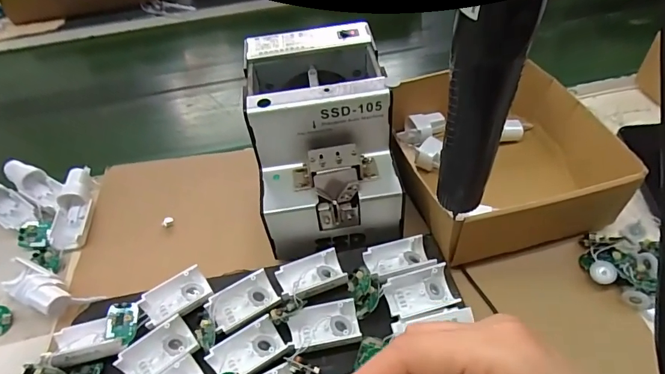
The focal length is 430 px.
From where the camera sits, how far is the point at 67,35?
82.3cm

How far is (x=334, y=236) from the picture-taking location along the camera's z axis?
398 mm

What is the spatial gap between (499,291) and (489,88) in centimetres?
22.8

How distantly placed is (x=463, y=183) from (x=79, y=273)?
0.385 meters

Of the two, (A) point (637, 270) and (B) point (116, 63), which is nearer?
(A) point (637, 270)

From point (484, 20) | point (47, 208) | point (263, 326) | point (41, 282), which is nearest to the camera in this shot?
point (484, 20)

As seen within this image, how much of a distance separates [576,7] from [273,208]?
964 mm

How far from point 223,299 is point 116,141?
1226 millimetres

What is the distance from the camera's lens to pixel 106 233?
475 mm

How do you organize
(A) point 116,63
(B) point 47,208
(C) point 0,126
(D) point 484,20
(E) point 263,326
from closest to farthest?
(D) point 484,20, (E) point 263,326, (B) point 47,208, (A) point 116,63, (C) point 0,126

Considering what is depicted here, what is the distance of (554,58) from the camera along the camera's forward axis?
1.055 metres

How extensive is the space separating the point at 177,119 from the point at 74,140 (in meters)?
0.364

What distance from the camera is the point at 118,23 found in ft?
2.763

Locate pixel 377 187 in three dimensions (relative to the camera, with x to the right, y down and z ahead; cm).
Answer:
(3.9, 0.0, 37.7)

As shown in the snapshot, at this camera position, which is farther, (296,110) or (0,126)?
(0,126)

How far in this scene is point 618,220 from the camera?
0.418 m

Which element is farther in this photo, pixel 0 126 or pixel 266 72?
pixel 0 126

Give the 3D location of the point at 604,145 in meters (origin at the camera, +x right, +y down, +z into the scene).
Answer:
(0.262, -0.040, 0.412)

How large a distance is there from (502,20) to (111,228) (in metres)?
0.447

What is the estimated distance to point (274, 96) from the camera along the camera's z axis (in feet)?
1.197

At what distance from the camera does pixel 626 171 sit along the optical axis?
1.272 feet

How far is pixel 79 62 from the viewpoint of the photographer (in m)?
0.970

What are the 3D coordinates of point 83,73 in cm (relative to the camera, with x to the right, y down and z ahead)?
(-58.5, -26.8, 100.8)
